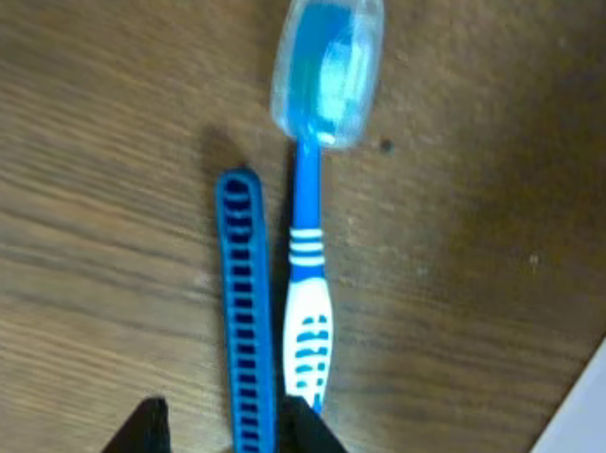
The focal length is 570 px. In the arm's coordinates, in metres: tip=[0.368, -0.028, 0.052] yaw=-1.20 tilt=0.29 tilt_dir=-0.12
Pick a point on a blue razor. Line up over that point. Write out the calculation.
Blue razor: pixel (240, 304)
Spot straight below the gripper: (194, 304)
Error right in the image ≈ 0.012 m
Error up in the image ≈ 0.001 m
Image right, in the arm's axes = (cos(yaw), sin(yaw)) = (cos(-1.20), sin(-1.20)) = (0.362, -0.932)
Image up, in the arm's axes = (-sin(yaw), cos(yaw)) = (0.932, 0.362)
Move = error right × image right + error up × image up = 0.012 × (0.362, -0.932) + 0.001 × (0.932, 0.362) = (0.005, -0.011) m
Goal = tip + move = (0.368, -0.028) + (0.005, -0.011) = (0.373, -0.039) m
Length of the move = √(0.005² + (-0.011)²) = 0.012 m
Lined up before moving (within 0.02 m)? 0.012 < 0.02, so yes
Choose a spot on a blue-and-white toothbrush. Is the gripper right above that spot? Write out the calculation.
Blue-and-white toothbrush: pixel (306, 288)
Spot straight below the gripper: (194, 304)
Error right in the image ≈ 0.030 m
Error up in the image ≈ 0.005 m
Image right, in the arm's axes = (cos(yaw), sin(yaw)) = (cos(-1.20), sin(-1.20)) = (0.362, -0.932)
Image up, in the arm's axes = (-sin(yaw), cos(yaw)) = (0.932, 0.362)
Move = error right × image right + error up × image up = 0.030 × (0.362, -0.932) + 0.005 × (0.932, 0.362) = (0.016, -0.026) m
Goal = tip + move = (0.368, -0.028) + (0.016, -0.026) = (0.384, -0.054) m
Length of the move = √(0.016² + (-0.026)²) = 0.031 m
Lined up (within 0.02 m)? 0.031 ≥ 0.02, so no
